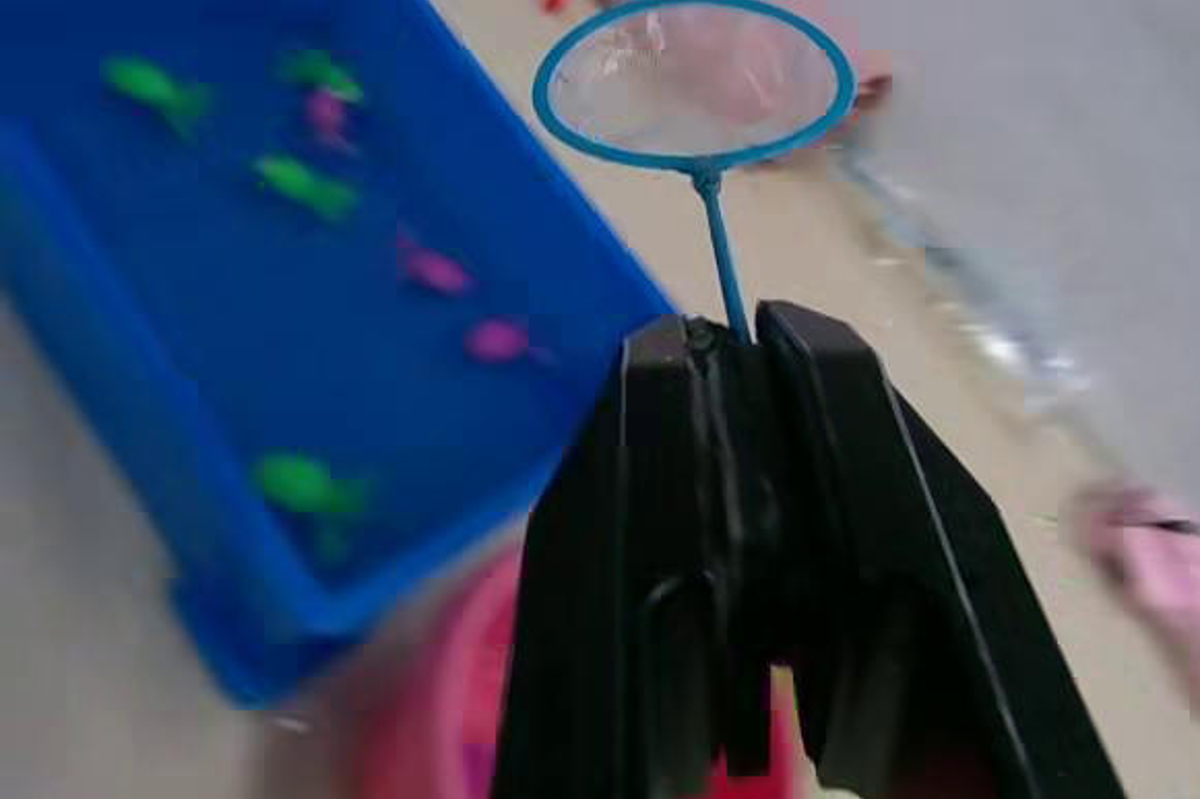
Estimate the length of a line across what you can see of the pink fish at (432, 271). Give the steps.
Real size ≈ 3.1 cm
Opposite edges: (396, 249), (463, 290)
Size in pixels = sqrt((463 - 396)^2 + (290 - 249)^2) = 79 px
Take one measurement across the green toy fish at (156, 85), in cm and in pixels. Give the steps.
Real size ≈ 3.7 cm
Opposite edges: (117, 58), (202, 117)
Size in pixels = sqrt((202 - 117)^2 + (117 - 58)^2) = 103 px
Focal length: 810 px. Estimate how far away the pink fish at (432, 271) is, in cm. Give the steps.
Distance from the camera = focal length * real size / size in pixels = 810 * 3.1 / 79 = 31.8 cm
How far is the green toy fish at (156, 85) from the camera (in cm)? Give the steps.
Distance from the camera = focal length * real size / size in pixels = 810 * 3.7 / 103 = 29.1 cm
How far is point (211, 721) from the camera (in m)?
0.219
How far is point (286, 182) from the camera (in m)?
0.312
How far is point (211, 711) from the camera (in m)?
0.220
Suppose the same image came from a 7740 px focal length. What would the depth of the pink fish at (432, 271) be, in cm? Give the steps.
Distance from the camera = focal length * real size / size in pixels = 7740 * 3.1 / 79 = 303.7 cm
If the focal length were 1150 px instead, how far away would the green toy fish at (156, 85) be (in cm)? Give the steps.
Distance from the camera = focal length * real size / size in pixels = 1150 * 3.7 / 103 = 41.3 cm
